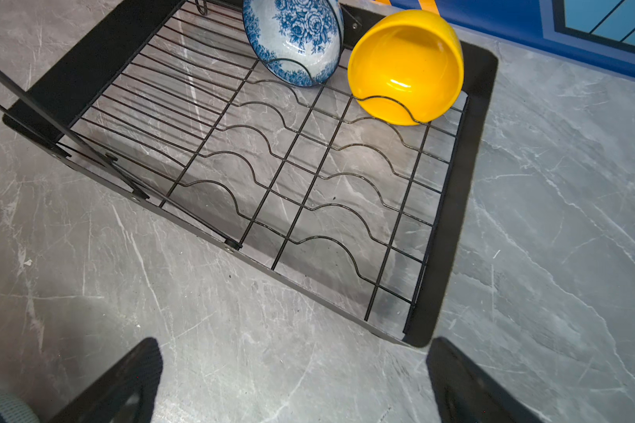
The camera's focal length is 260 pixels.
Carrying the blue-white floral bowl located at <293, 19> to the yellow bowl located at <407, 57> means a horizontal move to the right in the frame.
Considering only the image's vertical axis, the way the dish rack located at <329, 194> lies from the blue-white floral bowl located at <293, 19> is down.
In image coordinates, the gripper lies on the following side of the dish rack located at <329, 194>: left.
